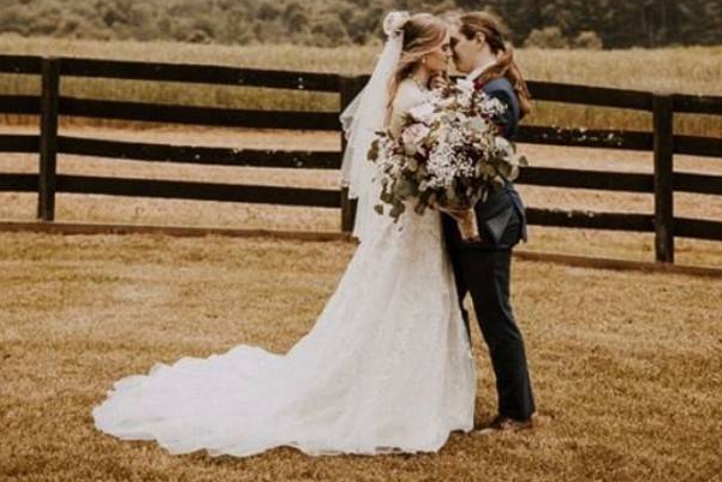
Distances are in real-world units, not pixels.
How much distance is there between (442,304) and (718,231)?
494cm

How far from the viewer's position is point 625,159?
20.7 meters

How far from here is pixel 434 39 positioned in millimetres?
5803

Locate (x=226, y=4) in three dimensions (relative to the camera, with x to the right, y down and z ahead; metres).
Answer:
(-5.35, -9.41, 48.25)

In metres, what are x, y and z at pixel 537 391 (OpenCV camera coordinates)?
(0.97, 0.82, 6.64)

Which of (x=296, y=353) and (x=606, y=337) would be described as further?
(x=606, y=337)

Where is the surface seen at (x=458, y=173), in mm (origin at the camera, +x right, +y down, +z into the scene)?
(440, -304, 5468)

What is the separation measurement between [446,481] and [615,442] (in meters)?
1.02

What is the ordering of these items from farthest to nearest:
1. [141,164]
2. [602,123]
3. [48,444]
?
[602,123] → [141,164] → [48,444]

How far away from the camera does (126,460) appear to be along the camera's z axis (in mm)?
5292

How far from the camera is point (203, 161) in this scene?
10953mm

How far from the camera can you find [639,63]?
90.2 feet

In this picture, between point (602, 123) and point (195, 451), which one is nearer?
point (195, 451)

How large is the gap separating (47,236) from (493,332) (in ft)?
19.9

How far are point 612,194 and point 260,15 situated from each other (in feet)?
107

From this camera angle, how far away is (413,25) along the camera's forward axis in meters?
5.86

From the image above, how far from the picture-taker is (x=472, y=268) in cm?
578

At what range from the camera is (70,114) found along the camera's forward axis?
442 inches

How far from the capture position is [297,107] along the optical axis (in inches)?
925

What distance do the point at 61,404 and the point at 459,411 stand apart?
1.97 m

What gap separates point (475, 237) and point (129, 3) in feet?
145

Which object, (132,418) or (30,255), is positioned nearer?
(132,418)

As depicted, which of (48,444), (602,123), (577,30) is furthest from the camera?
(577,30)
